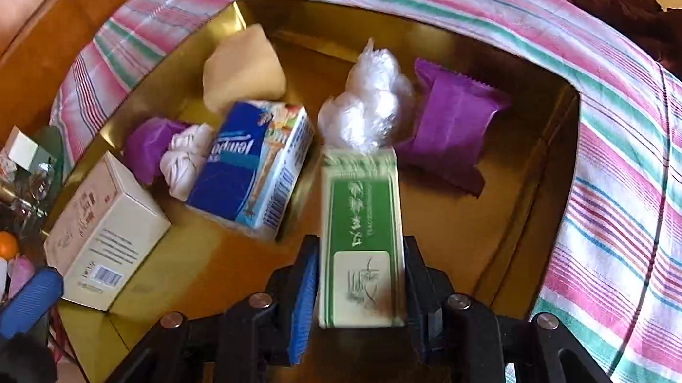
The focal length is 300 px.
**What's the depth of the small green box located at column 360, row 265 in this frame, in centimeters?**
The z-distance from the camera to the small green box located at column 360, row 265 is 10 centimeters.

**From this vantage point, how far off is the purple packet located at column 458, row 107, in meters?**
Measured from the camera, the purple packet located at column 458, row 107 is 0.14 meters away.

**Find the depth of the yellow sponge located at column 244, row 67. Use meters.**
The camera is separated from the yellow sponge located at column 244, row 67 by 0.17 meters.

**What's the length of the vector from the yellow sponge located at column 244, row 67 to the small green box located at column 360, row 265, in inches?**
The segment joining the yellow sponge located at column 244, row 67 and the small green box located at column 360, row 265 has a length of 6 inches.

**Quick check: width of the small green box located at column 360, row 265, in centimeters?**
The width across the small green box located at column 360, row 265 works out to 3 centimeters.

